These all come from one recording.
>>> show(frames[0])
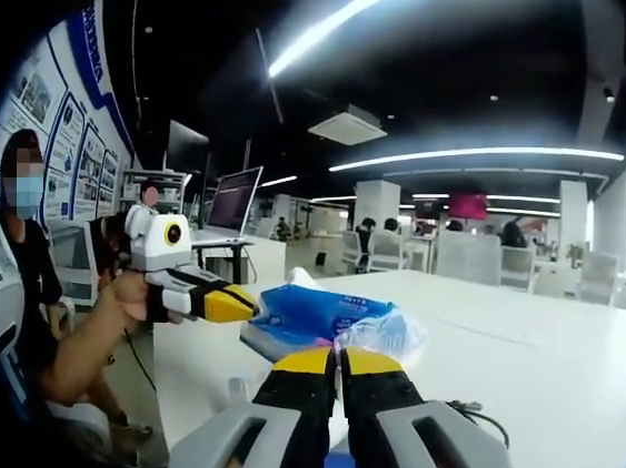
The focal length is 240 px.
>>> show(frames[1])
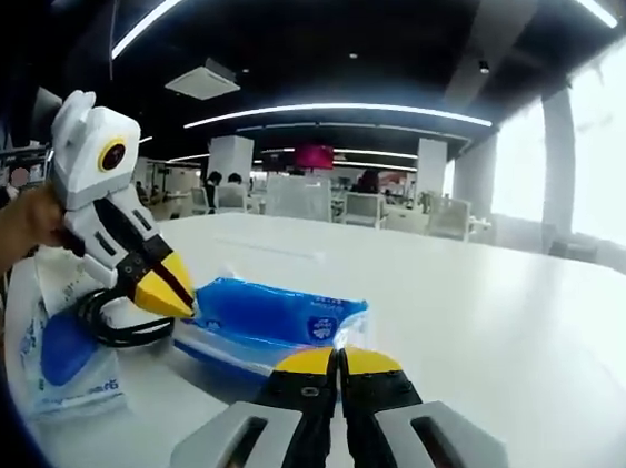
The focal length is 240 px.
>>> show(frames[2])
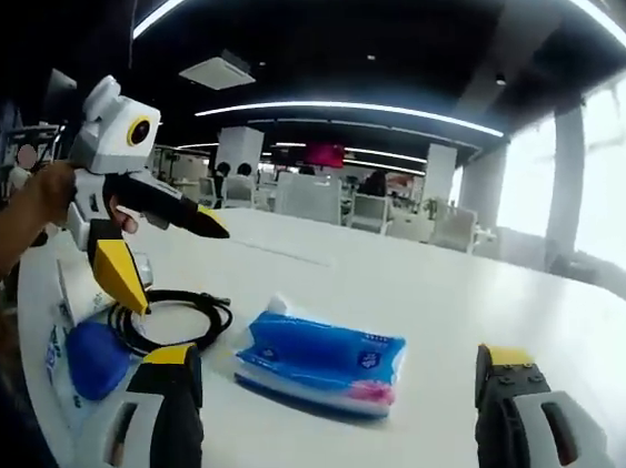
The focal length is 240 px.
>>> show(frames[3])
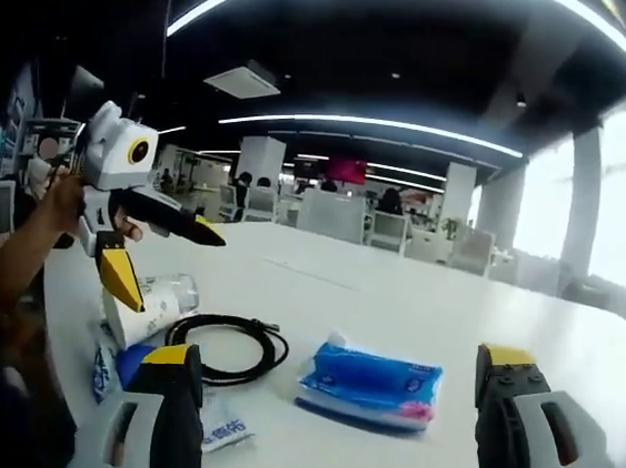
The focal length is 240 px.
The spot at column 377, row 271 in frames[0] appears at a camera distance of 3.31 m.
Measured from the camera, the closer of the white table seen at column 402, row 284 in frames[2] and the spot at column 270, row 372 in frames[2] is the spot at column 270, row 372 in frames[2].
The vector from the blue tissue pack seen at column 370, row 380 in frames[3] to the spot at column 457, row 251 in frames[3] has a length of 2.63 m.
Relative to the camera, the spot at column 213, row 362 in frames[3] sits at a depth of 0.23 m.
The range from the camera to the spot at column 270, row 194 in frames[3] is 3.44 m.
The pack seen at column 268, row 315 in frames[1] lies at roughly 0.16 m from the camera.
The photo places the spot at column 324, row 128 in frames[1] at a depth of 4.99 m.
